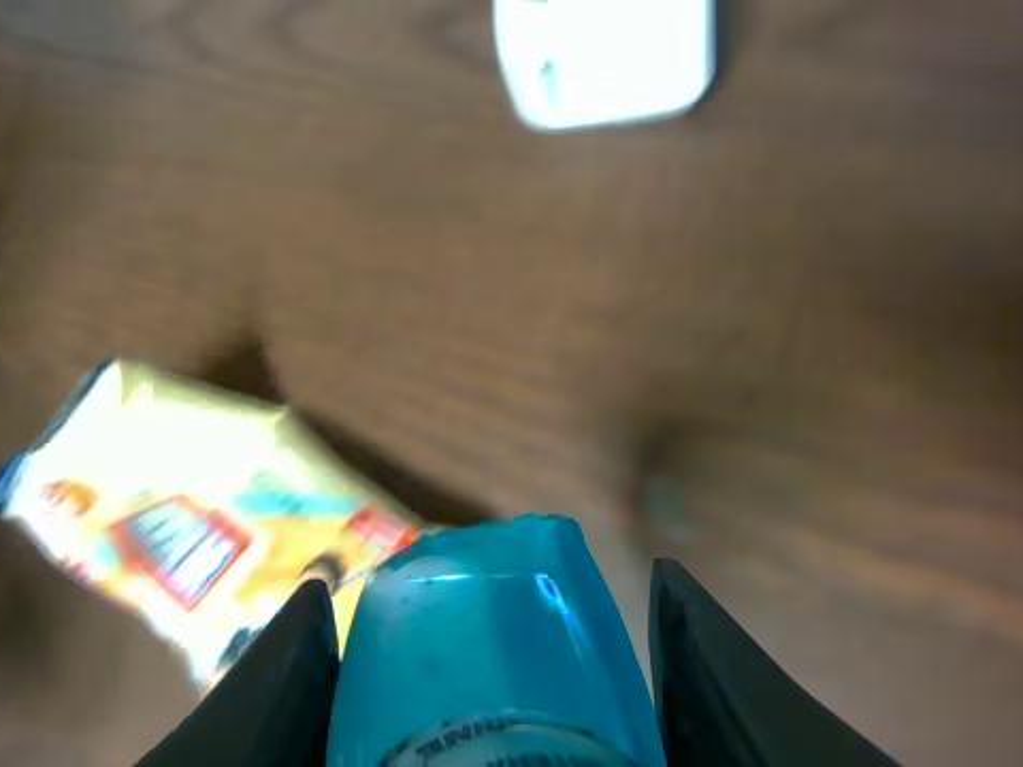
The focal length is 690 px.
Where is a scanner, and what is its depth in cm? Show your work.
Position in the image: (608, 60)
Opposite edges: (499, 66), (719, 66)
Size in the image = 719 - 499 = 220 px
Real size ≈ 9.3 cm
Distance from the camera = focal length * real size / size in the image = 690 * 9.3 / 220 = 29.2 cm
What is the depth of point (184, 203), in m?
0.419
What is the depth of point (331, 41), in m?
0.412
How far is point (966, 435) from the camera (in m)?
0.258
